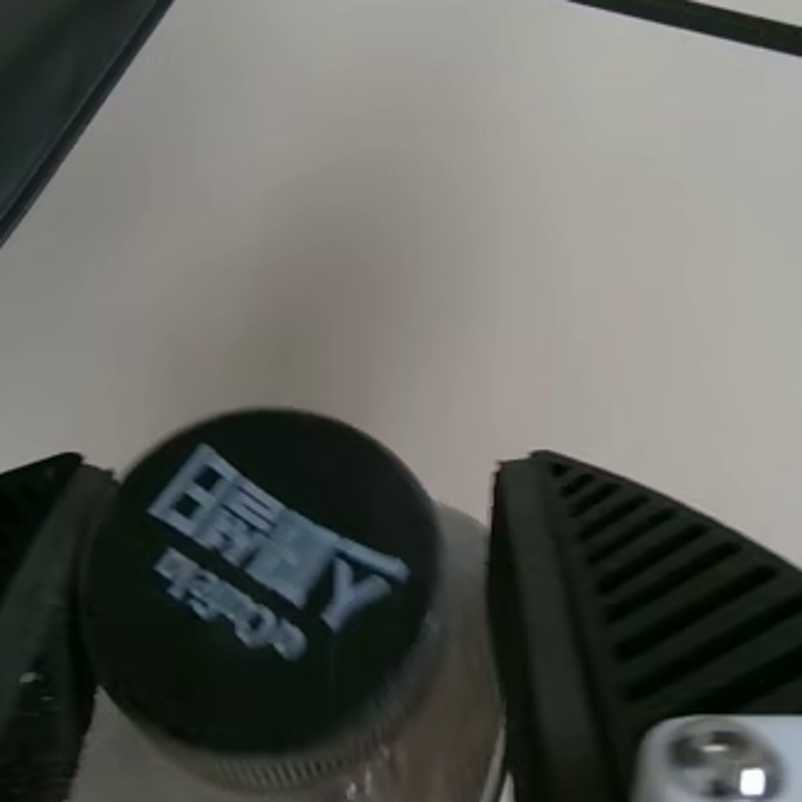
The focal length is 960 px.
To grasp the cap @ <260, 566>, the gripper must open about 4 cm.
From the viewpoint of this photo, the cap @ <260, 566> is 10 cm away.
